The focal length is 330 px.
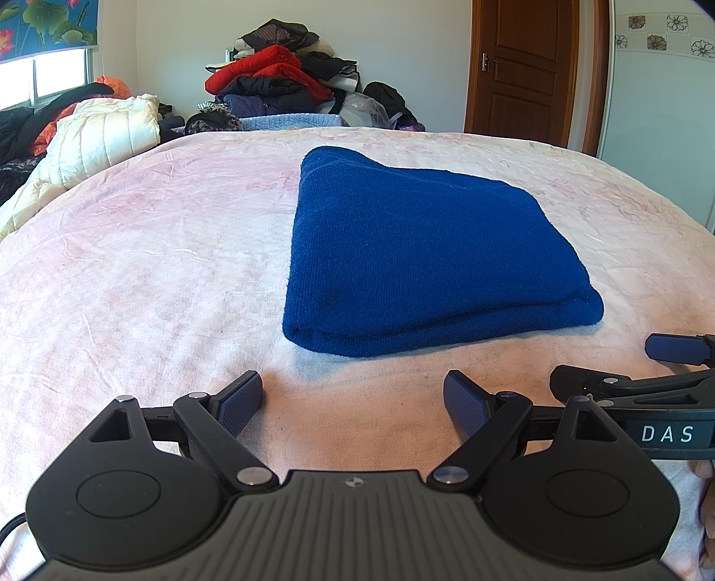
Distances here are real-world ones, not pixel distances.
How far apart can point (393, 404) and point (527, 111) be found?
2.72m

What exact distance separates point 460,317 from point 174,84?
2906mm

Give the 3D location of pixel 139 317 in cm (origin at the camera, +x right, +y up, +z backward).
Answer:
(-13.3, -1.2, -17.9)

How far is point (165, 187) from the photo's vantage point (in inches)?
14.78

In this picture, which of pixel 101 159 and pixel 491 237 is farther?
pixel 101 159

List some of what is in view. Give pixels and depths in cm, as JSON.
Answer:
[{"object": "white quilted jacket", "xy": [98, 133], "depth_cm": 48.7}, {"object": "brown door", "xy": [527, 66], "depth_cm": 179.9}, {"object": "blue sweater", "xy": [415, 258], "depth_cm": 18.6}, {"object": "bed", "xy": [134, 250], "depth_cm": 24.8}]

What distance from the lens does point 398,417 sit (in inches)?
5.41

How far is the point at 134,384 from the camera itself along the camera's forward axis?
0.14 meters

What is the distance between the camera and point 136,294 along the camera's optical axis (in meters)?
0.20

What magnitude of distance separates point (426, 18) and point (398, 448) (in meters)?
2.60

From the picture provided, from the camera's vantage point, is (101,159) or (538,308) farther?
(101,159)

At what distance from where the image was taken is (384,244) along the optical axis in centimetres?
19.2

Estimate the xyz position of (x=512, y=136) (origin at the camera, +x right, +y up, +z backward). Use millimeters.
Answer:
(1227, 1243, -2153)

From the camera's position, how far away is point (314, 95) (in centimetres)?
163.1

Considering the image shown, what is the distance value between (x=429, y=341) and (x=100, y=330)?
7.79 inches

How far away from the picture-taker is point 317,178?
0.26 meters

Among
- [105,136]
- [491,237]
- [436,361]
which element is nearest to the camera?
[436,361]

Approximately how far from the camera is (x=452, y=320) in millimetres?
169
